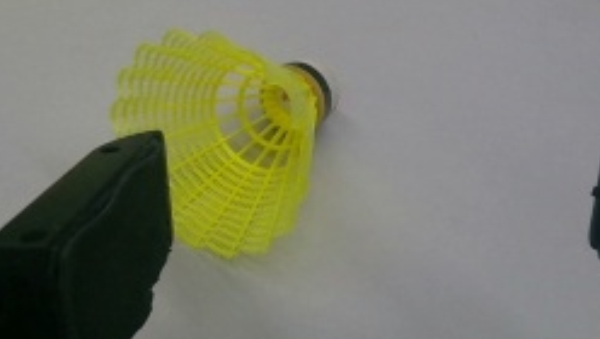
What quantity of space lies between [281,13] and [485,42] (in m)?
0.116

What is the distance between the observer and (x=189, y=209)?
0.552 ft

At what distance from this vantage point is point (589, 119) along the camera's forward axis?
0.836 ft

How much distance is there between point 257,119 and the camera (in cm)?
19.4

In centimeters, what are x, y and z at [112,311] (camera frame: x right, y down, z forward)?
(-2.6, 1.9, 7.7)

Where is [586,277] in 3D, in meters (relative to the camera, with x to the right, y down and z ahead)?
(0.104, 0.039, 0.186)

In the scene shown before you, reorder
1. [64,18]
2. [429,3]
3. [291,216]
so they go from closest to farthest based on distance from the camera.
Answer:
[291,216] → [64,18] → [429,3]

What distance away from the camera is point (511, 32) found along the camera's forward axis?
300 millimetres

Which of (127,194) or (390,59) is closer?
(127,194)

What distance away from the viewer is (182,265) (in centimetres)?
15.7

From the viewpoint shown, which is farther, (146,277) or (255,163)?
(255,163)

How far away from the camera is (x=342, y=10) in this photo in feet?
0.897

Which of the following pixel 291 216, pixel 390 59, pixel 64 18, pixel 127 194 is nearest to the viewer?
pixel 127 194

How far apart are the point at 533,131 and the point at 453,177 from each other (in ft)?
0.201

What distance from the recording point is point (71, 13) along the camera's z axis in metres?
0.223

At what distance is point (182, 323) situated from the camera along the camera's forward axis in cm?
14.6

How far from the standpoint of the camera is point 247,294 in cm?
15.6

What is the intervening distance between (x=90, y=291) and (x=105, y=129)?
0.125 metres

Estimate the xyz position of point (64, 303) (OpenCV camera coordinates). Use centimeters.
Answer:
(-2.8, 1.6, 6.5)

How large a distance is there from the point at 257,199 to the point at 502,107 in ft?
0.456

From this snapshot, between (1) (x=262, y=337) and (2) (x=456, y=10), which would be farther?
(2) (x=456, y=10)

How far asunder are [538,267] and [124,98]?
15.0cm

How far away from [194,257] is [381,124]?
0.098 metres
